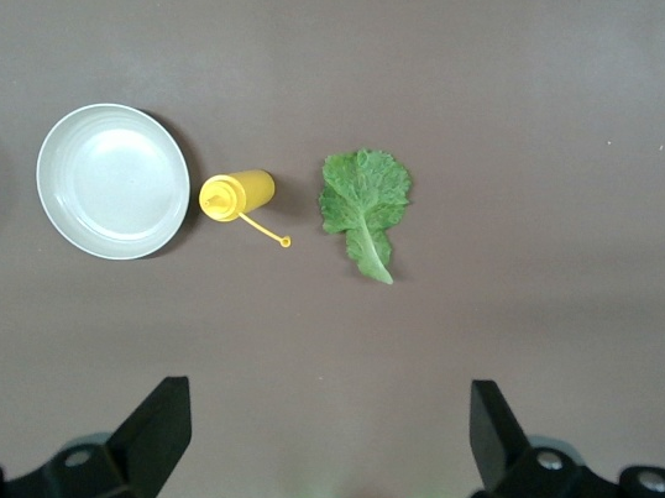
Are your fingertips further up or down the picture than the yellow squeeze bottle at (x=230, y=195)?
Down
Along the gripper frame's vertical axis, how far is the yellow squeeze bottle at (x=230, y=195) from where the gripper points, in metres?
0.044 m up
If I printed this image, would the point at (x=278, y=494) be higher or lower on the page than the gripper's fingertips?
Lower
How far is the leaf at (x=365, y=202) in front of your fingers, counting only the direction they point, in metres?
0.438 m
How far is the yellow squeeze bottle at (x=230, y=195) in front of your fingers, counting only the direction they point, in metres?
0.320 m
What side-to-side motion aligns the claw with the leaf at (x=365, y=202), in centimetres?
1.3 cm right
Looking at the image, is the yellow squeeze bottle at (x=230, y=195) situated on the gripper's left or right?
Left
